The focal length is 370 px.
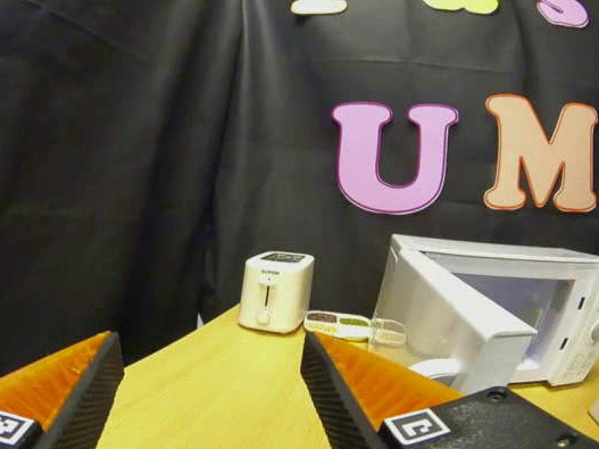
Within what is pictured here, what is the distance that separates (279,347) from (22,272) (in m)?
0.457

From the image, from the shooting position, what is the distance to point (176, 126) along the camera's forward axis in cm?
75.6

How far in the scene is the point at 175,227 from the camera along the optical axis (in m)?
0.806

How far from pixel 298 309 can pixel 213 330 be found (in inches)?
6.79

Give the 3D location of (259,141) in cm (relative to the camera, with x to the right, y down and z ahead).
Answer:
(-10.2, -25.0, 94.2)

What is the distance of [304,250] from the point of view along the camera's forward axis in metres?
0.950

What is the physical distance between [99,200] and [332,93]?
25.55 inches

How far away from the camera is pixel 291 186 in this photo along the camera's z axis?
0.938 meters

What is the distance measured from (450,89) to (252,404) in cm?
85.1

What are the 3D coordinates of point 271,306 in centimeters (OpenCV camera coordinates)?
(-4.9, 17.9, 68.5)

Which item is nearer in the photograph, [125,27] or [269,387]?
[269,387]

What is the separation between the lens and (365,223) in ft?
2.947

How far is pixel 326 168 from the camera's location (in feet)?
3.005

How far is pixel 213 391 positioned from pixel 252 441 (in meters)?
0.120

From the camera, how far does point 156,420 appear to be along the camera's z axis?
1.116 feet

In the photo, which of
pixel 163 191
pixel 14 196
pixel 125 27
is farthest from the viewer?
pixel 163 191

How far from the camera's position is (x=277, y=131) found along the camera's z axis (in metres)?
0.936

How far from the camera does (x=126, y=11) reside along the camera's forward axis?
0.536m

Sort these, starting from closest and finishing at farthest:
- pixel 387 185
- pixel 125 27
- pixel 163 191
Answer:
pixel 125 27, pixel 163 191, pixel 387 185

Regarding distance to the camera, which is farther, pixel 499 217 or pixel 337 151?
pixel 337 151

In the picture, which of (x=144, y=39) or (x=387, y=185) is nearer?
(x=144, y=39)

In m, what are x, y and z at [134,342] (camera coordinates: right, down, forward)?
(-0.344, 0.310, 0.709)

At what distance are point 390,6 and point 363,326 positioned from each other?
0.948 m
